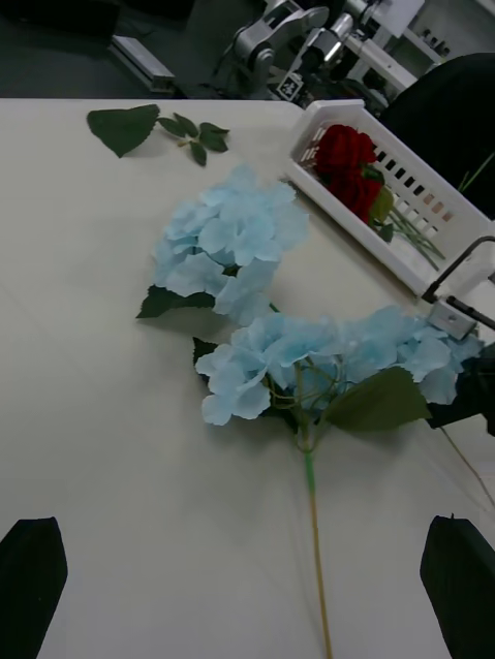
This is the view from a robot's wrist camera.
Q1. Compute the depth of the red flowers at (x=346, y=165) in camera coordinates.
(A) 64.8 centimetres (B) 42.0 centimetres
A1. A

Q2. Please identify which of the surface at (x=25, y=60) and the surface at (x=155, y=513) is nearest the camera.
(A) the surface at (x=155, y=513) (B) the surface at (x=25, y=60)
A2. A

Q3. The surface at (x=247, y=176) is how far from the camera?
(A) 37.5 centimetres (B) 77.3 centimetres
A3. A

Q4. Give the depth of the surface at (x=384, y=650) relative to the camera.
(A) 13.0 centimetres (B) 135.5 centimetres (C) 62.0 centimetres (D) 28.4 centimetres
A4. D

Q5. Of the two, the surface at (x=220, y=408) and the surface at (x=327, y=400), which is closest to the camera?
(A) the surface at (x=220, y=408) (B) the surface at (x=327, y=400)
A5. A

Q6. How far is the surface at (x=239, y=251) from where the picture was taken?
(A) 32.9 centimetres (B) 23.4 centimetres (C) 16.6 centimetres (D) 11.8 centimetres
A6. A

